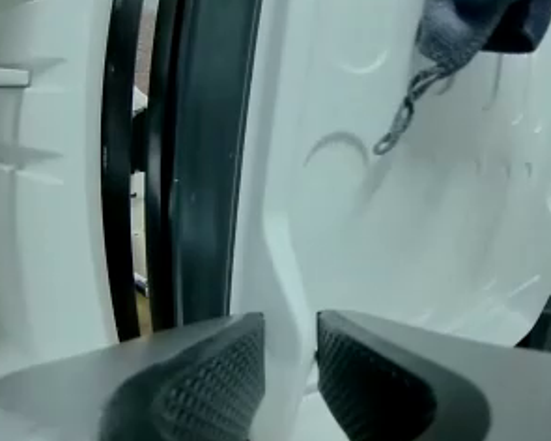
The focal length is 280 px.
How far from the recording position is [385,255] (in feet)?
0.573

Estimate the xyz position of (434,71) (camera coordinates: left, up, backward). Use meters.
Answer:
(-0.090, 0.081, -0.131)

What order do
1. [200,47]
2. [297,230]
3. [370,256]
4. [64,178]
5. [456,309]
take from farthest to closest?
[456,309], [370,256], [297,230], [64,178], [200,47]

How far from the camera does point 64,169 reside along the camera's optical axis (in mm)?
105

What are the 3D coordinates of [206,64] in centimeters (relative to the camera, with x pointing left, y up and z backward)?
(2.4, 5.2, -8.4)

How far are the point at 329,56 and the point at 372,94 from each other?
3.1 centimetres

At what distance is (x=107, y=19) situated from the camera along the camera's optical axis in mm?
86

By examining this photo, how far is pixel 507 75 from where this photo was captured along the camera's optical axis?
0.537 feet

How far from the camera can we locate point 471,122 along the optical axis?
163 millimetres

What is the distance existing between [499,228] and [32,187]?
1.157ft

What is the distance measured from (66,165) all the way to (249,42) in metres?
0.092

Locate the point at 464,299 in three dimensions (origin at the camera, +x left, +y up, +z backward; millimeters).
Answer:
(-180, -83, -243)

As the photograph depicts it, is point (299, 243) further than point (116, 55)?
Yes

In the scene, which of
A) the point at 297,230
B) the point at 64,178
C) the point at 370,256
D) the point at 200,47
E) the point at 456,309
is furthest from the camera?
the point at 456,309

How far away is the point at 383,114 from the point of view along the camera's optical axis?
0.133 m

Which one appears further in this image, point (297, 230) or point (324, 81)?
point (297, 230)

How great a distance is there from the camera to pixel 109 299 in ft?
0.429

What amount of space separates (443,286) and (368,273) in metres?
0.098

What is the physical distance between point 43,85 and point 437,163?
0.218 m

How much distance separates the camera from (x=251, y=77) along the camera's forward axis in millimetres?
92

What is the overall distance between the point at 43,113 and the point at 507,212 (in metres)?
0.351

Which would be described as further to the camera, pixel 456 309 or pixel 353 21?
pixel 456 309

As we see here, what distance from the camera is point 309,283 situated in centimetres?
16.0
